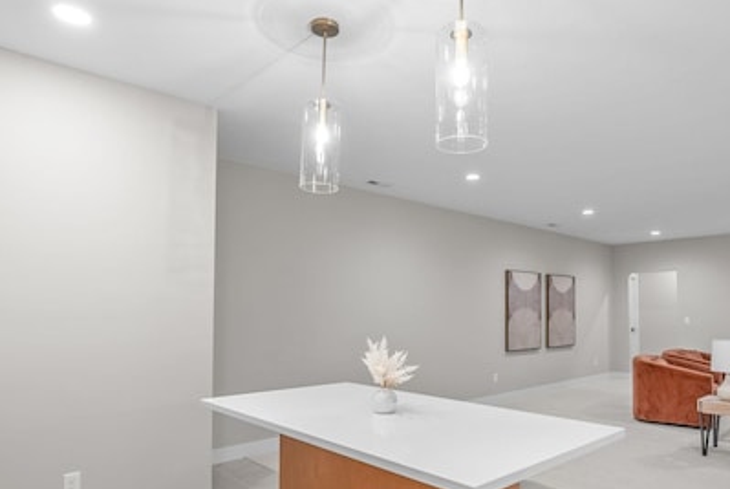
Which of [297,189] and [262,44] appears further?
[297,189]

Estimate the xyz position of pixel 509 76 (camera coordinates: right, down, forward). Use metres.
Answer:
(0.84, -0.94, 2.89)

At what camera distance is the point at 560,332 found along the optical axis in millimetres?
7814

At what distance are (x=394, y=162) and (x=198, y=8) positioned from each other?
2370mm

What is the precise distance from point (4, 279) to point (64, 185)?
1.87 feet

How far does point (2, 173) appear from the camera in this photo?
9.04 feet

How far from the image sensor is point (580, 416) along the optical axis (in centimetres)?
567

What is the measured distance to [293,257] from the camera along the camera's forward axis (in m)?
4.86

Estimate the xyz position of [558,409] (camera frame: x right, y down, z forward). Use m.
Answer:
(2.54, 2.15, 6.10)

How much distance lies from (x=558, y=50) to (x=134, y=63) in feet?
7.37

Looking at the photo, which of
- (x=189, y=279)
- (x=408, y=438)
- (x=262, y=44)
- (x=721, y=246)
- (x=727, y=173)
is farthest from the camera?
(x=721, y=246)

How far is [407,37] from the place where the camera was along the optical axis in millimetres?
2553

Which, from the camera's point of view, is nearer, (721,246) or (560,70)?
(560,70)

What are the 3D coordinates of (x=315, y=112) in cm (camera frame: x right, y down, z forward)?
(-21, -57, 234)

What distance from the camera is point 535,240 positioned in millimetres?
7631

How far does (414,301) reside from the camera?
5.84 m

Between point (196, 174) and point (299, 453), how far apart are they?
2004 millimetres

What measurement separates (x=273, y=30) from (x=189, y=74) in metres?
0.74

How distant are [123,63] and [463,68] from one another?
2.05m

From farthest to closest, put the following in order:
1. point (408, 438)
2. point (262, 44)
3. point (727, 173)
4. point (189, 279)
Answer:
point (727, 173)
point (189, 279)
point (262, 44)
point (408, 438)

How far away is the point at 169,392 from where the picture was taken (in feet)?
10.2

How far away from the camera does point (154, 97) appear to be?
130 inches

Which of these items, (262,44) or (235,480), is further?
(235,480)
